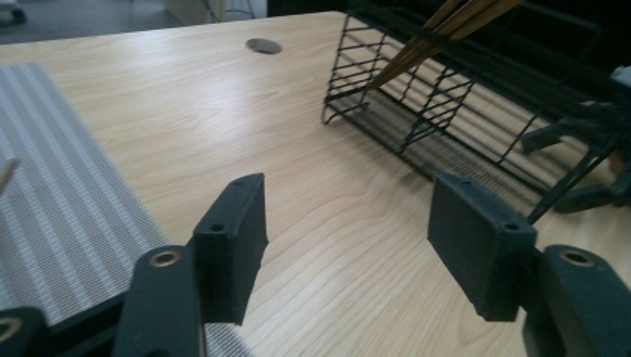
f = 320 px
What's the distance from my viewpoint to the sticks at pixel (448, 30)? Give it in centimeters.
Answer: Somewhere near 20.5 cm.
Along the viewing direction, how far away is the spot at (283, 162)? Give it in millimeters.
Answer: Looks like 283 mm.
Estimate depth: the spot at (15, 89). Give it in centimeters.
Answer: Roughly 27.7 cm from the viewpoint.
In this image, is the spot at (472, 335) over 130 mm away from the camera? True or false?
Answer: True.
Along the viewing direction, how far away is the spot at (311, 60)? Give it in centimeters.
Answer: Roughly 44.2 cm.
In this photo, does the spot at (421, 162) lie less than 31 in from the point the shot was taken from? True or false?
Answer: True.
